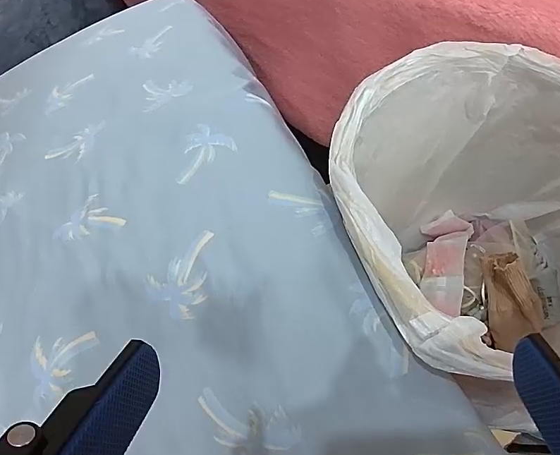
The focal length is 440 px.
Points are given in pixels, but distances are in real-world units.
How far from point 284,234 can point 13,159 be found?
26.6cm

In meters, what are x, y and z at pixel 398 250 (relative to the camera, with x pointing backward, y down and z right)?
(-0.206, 0.011, 0.057)

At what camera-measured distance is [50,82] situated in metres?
0.385

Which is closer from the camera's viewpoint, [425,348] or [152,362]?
[152,362]

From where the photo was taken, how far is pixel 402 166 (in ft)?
1.102

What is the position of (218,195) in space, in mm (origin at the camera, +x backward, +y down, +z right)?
(-263, -19, -37)

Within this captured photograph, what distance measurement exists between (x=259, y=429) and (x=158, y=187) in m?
0.165

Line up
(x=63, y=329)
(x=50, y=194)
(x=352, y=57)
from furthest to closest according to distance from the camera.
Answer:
(x=352, y=57) > (x=50, y=194) > (x=63, y=329)

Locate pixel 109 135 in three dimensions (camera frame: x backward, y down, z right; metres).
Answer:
(-0.317, -0.070, -0.135)

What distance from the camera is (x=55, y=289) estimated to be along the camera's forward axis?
0.812 feet

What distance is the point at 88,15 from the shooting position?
67.2 centimetres

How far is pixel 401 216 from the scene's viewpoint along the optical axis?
38.9 centimetres

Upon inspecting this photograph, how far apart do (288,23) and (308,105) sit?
0.330ft

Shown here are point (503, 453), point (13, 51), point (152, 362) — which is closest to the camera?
point (152, 362)

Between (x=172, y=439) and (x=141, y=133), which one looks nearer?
(x=172, y=439)

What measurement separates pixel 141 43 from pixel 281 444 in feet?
1.227

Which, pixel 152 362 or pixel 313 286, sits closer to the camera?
pixel 152 362

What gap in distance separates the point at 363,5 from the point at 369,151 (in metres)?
0.164

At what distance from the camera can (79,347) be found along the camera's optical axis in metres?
0.224

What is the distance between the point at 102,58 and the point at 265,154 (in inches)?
9.34

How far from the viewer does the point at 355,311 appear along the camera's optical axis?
20.7 cm

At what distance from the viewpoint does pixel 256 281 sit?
22.7cm

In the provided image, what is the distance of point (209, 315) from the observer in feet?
0.725
